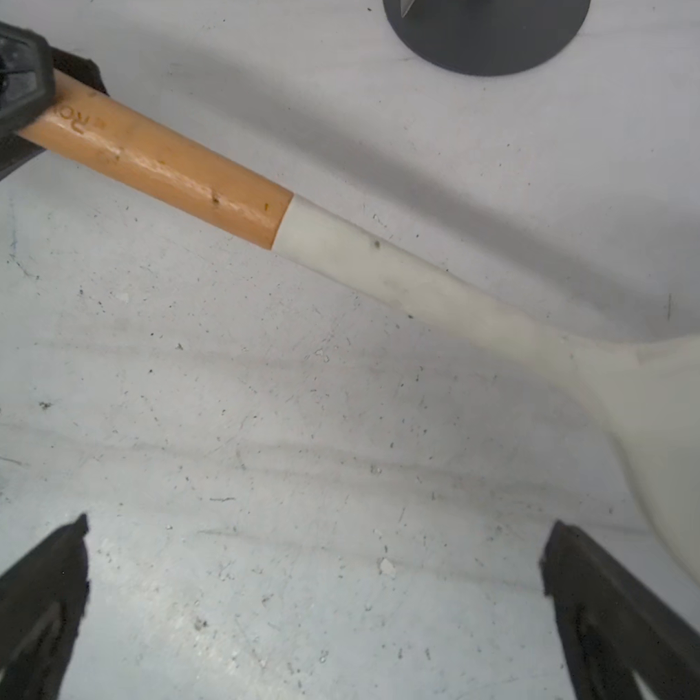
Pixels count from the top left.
Input: Should the end effector go left or right so it's aligned with the cream spatula at pixel (164, 162)?
[A] right
[B] left
Output: [B]
Input: If we only count the gripper's forward direction, how far is the cream spatula at pixel (164, 162) from the fingertips?
[A] 0.04 m
[B] 0.22 m
[C] 0.07 m
[D] 0.12 m
Output: [C]
